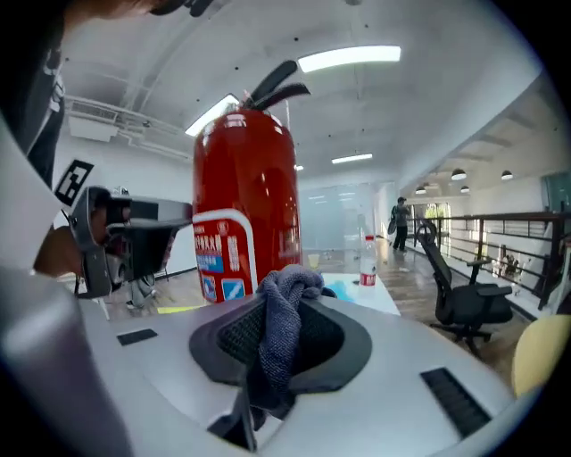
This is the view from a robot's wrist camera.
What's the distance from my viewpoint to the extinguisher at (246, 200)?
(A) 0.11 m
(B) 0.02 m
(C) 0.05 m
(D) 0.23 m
(A)
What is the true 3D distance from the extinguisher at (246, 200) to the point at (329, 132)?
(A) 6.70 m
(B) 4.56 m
(B)
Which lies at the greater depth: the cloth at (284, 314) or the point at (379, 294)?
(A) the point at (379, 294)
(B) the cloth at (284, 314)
(A)
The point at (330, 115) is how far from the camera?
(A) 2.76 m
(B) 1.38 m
(A)
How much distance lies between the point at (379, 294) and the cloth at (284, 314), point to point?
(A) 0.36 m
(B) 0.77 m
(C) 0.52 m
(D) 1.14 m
(C)
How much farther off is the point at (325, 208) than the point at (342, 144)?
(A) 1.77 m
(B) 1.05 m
(B)
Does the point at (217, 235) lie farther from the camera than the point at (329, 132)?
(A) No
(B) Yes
(A)
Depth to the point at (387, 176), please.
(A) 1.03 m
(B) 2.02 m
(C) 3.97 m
(C)
